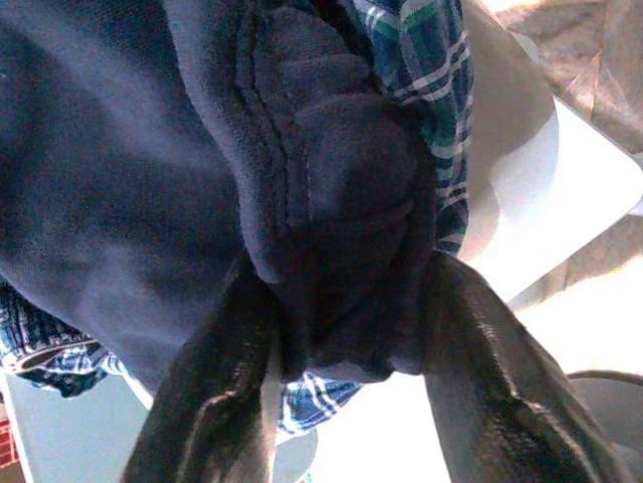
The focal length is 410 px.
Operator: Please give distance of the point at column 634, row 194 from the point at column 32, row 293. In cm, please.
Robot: Roughly 38.2 cm in a straight line.
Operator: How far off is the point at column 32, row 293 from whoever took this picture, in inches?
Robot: It's roughly 4.6 in from the lens.
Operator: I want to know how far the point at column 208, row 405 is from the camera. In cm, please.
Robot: 5.8 cm, roughly.
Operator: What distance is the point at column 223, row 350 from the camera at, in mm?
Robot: Looks like 65 mm.
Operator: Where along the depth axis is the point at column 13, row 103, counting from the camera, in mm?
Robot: The camera is 100 mm from the point at column 13, row 103.
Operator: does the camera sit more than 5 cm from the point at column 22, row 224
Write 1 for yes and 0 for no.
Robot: 1
